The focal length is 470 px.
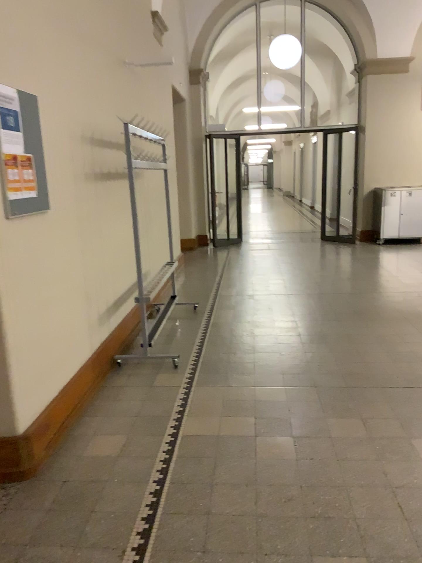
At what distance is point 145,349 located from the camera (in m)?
3.70

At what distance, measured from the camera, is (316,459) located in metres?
2.30

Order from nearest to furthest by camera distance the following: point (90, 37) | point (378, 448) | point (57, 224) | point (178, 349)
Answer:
point (378, 448)
point (57, 224)
point (90, 37)
point (178, 349)

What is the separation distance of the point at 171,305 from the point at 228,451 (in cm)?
268

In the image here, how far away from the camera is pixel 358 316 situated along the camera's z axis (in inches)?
174

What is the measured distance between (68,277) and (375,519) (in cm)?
204

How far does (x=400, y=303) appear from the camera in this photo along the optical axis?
15.6ft

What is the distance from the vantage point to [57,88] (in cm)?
270

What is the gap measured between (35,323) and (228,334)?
2049 mm

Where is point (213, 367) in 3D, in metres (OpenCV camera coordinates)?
(0.02, 0.68, 3.46)

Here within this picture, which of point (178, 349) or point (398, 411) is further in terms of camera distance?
point (178, 349)

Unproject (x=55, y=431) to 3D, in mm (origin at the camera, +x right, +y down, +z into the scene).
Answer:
(-830, 833, 2508)

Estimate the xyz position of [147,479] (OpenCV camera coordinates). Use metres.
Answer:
(-0.30, 0.96, 2.20)

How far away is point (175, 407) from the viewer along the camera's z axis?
288 centimetres

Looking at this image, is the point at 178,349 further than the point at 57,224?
Yes

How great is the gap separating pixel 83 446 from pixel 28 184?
139 cm

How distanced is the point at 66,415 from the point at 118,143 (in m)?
2.26

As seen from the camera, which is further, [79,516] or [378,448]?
[378,448]

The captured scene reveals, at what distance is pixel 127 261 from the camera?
4.31 meters

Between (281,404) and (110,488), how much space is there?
1.16 meters

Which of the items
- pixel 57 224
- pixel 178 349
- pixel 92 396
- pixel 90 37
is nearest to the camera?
pixel 57 224

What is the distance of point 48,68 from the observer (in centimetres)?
259

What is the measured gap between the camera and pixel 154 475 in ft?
7.32
